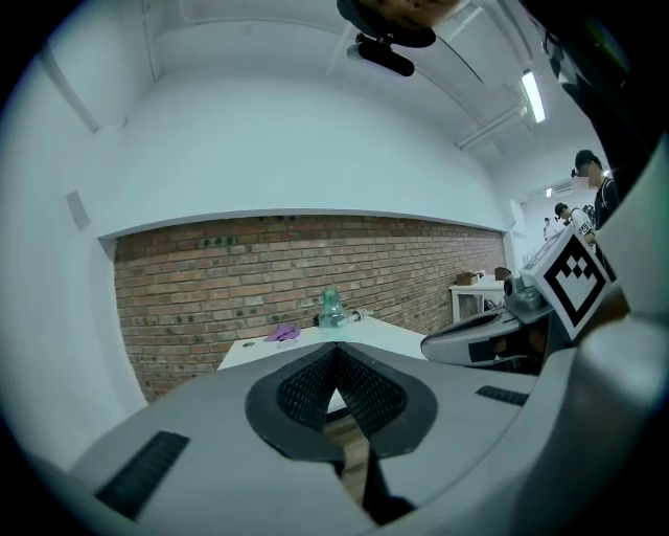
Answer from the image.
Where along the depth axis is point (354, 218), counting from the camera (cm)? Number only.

107.9

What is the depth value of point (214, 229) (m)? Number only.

0.756

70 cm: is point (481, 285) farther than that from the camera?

Yes

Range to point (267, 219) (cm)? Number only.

86.8

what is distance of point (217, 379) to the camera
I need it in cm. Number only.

5.3

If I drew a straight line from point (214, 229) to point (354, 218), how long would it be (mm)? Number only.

892

